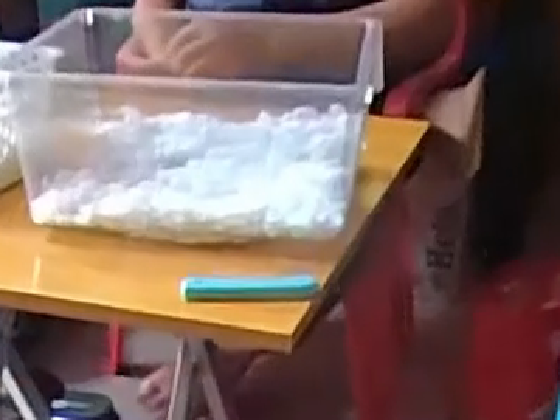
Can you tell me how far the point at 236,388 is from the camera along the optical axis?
1.56 m

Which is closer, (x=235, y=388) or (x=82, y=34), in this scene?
(x=82, y=34)

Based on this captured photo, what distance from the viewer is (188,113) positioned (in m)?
1.11

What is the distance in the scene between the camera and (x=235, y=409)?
153.3cm

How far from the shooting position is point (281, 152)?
104.8cm

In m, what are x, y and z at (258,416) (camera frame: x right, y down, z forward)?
(-0.031, 0.300, 1.590)

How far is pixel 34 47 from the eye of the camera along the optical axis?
3.420 feet

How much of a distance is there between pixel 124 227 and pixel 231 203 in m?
0.09

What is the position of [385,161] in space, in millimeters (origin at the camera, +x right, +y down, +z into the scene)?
(112, -51, 1194)

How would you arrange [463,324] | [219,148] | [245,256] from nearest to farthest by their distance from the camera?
[245,256] → [219,148] → [463,324]

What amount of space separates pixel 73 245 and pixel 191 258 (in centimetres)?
9.8

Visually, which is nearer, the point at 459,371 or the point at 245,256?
the point at 245,256

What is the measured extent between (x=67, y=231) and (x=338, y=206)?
0.22 meters

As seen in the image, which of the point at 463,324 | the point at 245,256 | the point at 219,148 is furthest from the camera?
the point at 463,324

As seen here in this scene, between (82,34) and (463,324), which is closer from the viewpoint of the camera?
(82,34)

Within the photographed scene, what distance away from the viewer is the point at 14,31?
2198 mm

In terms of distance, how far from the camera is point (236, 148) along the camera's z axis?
41.53 inches

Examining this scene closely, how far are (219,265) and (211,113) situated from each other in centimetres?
26.8

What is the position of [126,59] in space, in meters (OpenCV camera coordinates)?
(-0.193, -0.188, 1.383)

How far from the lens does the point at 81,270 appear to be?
85.9 cm

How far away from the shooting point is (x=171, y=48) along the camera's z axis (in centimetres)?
136.5

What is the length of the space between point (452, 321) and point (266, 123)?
0.58 meters

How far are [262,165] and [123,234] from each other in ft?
0.62
